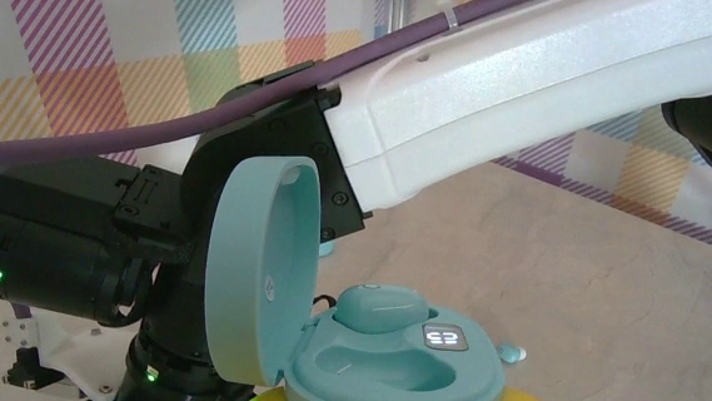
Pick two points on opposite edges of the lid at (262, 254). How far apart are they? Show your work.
Real size ~ 3.6 cm
Edge pixels: (250, 382), (272, 157)
Apparent size = sqrt((272 - 250)**2 + (382 - 157)**2) = 226 px
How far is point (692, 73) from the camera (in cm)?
19.3
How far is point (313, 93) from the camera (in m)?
0.183
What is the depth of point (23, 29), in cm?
50.8
